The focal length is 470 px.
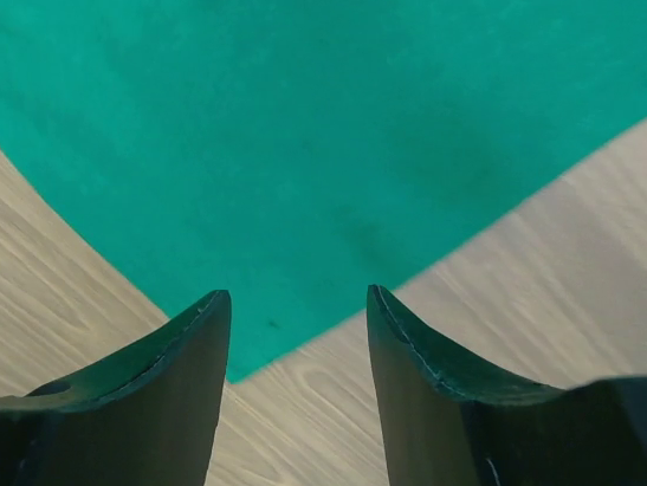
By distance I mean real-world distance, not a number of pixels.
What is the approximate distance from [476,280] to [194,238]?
0.442 feet

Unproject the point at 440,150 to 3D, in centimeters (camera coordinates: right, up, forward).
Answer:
(4.9, 3.8, 19.5)

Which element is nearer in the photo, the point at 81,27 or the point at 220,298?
the point at 220,298

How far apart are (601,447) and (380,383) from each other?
0.304 feet

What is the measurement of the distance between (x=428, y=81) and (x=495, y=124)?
1.27 inches

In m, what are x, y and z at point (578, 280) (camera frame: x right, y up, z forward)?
(0.115, -0.017, 0.213)

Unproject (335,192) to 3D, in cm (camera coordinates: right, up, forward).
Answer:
(0.5, 2.3, 20.8)

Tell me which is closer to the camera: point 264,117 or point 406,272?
point 264,117

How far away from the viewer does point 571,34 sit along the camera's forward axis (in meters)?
0.172

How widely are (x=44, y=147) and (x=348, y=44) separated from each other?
147 millimetres

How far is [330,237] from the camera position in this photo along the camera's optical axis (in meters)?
0.217

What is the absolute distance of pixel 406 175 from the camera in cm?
20.1

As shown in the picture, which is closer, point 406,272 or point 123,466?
point 123,466

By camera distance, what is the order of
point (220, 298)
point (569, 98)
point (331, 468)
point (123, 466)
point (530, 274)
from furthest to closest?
point (331, 468)
point (530, 274)
point (569, 98)
point (220, 298)
point (123, 466)

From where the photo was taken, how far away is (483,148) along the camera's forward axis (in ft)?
0.633

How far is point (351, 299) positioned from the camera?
229 millimetres

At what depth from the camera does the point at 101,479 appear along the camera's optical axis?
6.1 centimetres

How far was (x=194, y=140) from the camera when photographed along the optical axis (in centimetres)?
20.5

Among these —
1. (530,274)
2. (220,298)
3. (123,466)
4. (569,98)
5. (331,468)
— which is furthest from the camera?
(331,468)

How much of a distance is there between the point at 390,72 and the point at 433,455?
15.3 centimetres

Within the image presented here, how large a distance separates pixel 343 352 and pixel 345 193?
8.7 centimetres

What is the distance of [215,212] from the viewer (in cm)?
21.8

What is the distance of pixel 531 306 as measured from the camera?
22.1cm
